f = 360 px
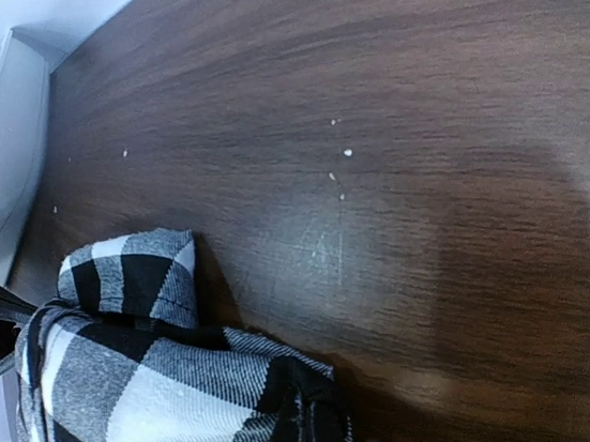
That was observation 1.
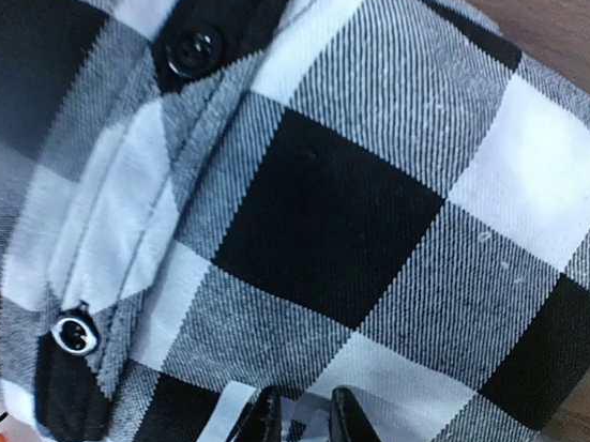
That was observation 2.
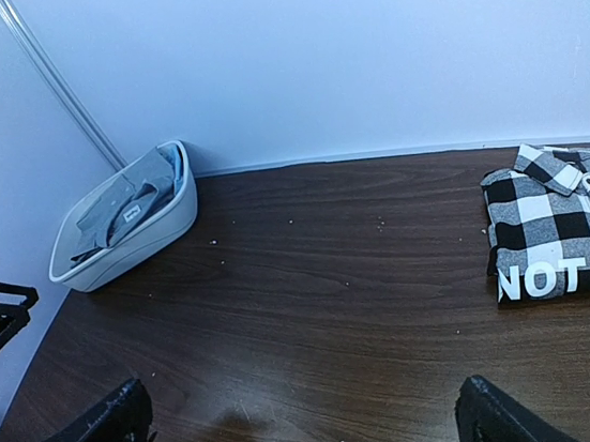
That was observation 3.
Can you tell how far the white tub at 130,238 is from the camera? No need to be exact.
Around 57 cm
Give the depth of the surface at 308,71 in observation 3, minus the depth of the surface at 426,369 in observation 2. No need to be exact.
44 cm
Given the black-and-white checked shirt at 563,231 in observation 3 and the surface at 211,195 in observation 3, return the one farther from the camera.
The surface at 211,195 in observation 3
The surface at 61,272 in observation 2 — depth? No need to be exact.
Around 10 cm
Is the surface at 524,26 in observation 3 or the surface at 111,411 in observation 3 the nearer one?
The surface at 111,411 in observation 3
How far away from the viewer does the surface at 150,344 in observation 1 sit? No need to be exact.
Around 11 cm
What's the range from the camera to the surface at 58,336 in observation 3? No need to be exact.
Around 60 cm
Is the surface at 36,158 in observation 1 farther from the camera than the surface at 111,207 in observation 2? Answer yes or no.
Yes
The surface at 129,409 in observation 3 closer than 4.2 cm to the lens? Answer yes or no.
No
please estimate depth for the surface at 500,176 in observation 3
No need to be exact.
Around 40 cm
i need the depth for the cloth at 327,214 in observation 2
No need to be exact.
Around 10 cm
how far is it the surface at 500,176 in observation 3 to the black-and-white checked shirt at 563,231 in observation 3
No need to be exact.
Around 12 cm
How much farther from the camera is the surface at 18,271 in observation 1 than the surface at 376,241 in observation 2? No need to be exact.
26 cm
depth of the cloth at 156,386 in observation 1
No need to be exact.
Around 10 cm
